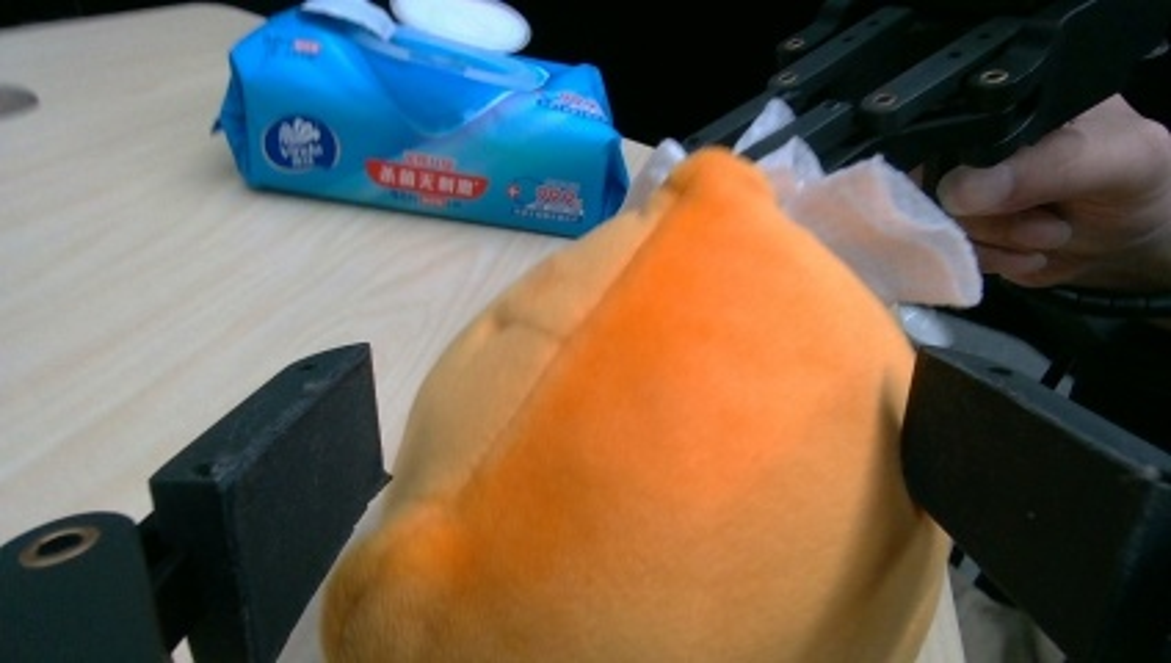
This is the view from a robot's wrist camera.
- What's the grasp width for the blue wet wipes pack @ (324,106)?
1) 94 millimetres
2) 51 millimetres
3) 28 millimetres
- 1)
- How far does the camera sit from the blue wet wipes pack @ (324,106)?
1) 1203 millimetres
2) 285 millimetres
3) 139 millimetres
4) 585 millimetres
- 2)
